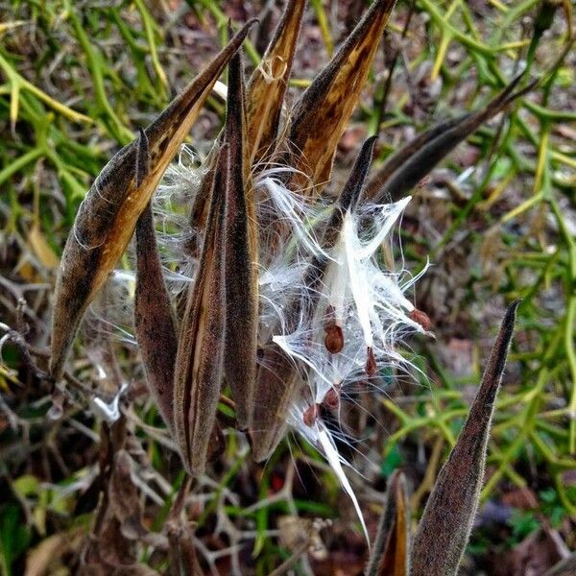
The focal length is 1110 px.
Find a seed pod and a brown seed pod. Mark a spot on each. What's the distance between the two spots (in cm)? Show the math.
Seed pod: at (239, 254), depth ≈ 26.6 cm
Brown seed pod: at (122, 207), depth ≈ 26.5 cm
Offset in the image plane ≈ 3.0 cm
Depth offset = 26.6 - 26.5 = 0.1 cm
Distance = √(offset in the image plane² + depth offset²) = √(3.0² + 0.1²) = 3.0 cm
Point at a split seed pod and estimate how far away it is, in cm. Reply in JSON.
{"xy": [276, 359], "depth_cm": 29.2}
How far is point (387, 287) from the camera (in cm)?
28.8
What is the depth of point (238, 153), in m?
0.254
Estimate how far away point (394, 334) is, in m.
0.302
